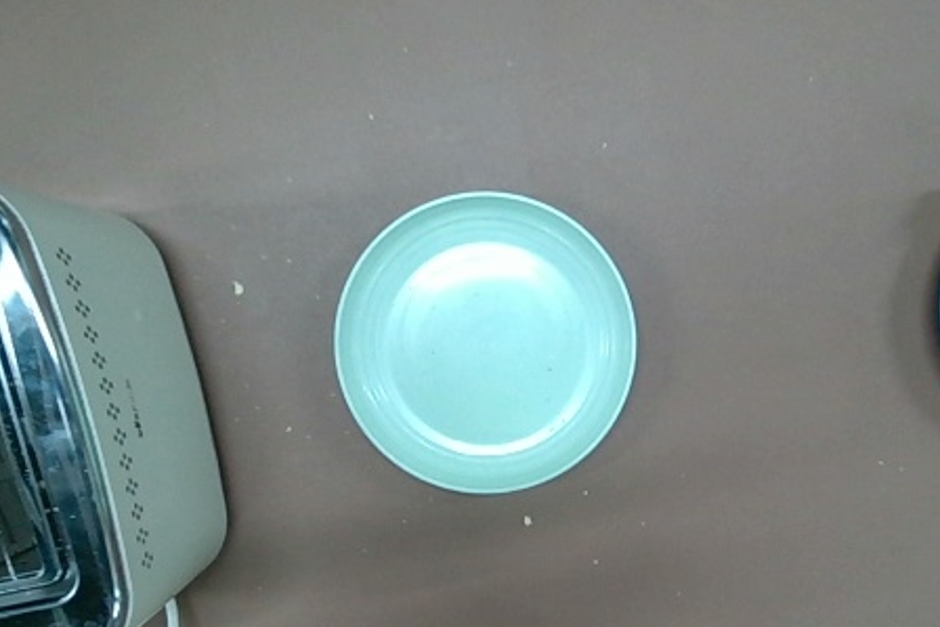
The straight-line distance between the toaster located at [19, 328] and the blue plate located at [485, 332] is 27.6 centimetres.
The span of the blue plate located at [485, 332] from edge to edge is 19.8 centimetres.
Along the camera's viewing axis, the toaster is 36.7 centimetres out.
